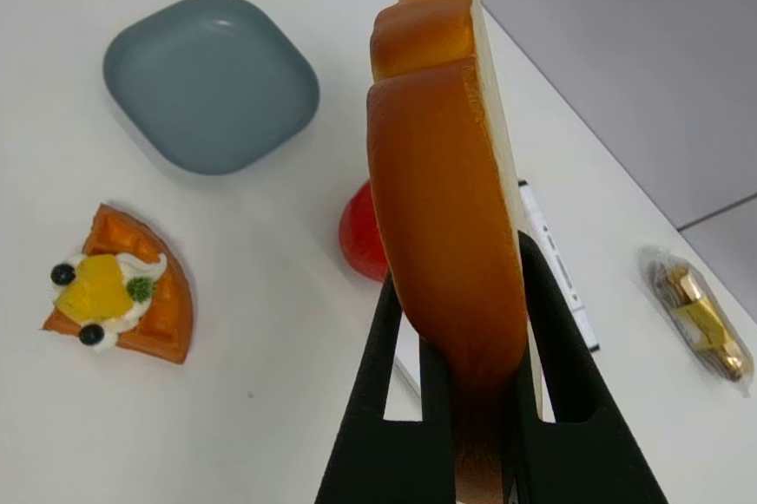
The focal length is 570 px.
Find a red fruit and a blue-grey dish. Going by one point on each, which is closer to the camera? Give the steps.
Red fruit: at (358, 234), depth ≈ 38.2 cm
Blue-grey dish: at (212, 82), depth ≈ 42.9 cm
Compare the depths: 38.2 < 42.9
Answer: red fruit
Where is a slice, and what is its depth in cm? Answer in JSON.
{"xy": [158, 338], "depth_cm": 34.6}
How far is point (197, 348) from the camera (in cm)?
37.9
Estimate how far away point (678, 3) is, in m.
0.398
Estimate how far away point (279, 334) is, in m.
0.397
